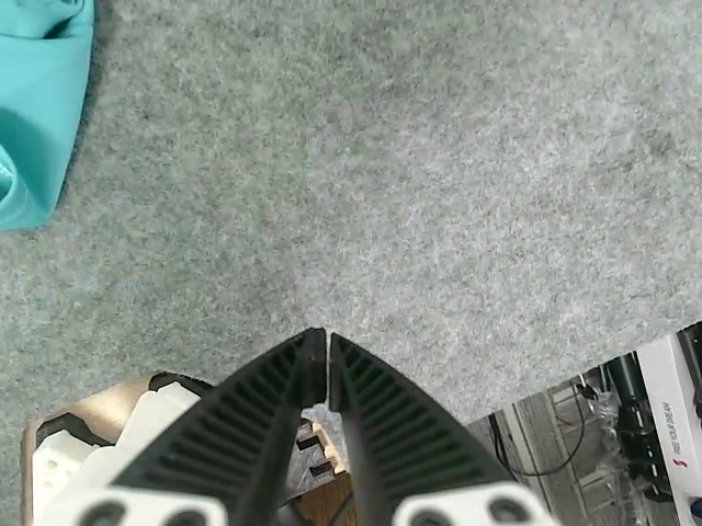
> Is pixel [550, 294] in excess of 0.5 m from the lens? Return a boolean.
false
